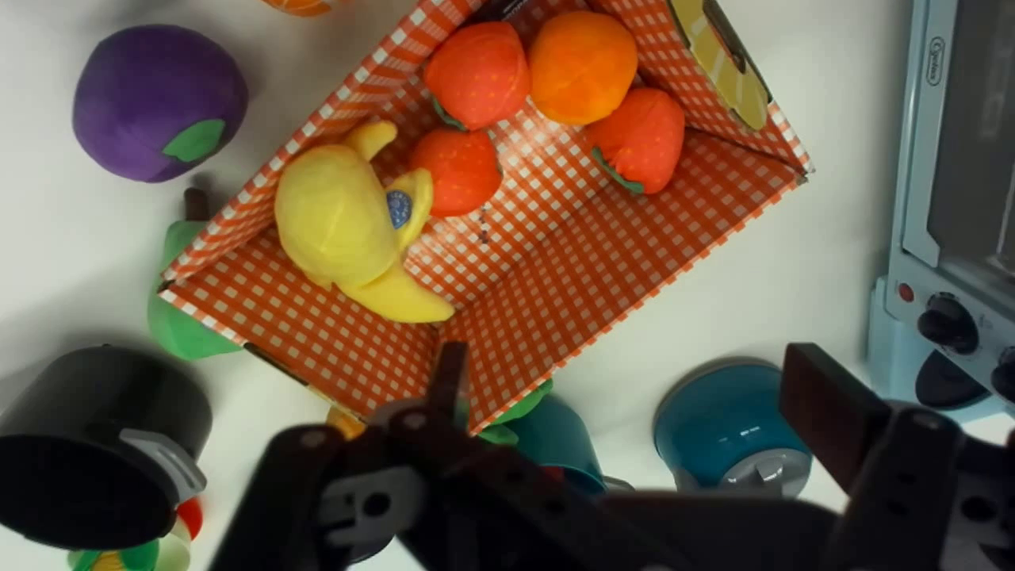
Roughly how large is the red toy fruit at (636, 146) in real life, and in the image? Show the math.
True span ≈ 5.1 cm
Opposite edges: (610, 172), (679, 106)
Apparent span = √((679 − 610)² + (172 − 106)²) = 95 px
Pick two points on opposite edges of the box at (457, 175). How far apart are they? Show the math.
True span ≈ 17.9 cm
Opposite edges: (366, 57), (588, 344)
Apparent span = √((588 − 366)² + (344 − 57)²) = 363 px
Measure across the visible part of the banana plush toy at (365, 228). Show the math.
True span ≈ 7.1 cm
Opposite edges: (281, 242), (426, 218)
Apparent span = √((426 − 281)² + (242 − 218)²) = 147 px
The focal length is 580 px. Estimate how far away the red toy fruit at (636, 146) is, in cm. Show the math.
Depth = focal length × true span ÷ apparent span = 580 × 5.1 ÷ 95 = 31.1 cm
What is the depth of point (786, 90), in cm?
36.3
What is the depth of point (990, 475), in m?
0.110
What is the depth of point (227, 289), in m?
0.297
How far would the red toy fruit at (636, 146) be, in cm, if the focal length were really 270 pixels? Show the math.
Depth = focal length × true span ÷ apparent span = 270 × 5.1 ÷ 95 = 14.5 cm
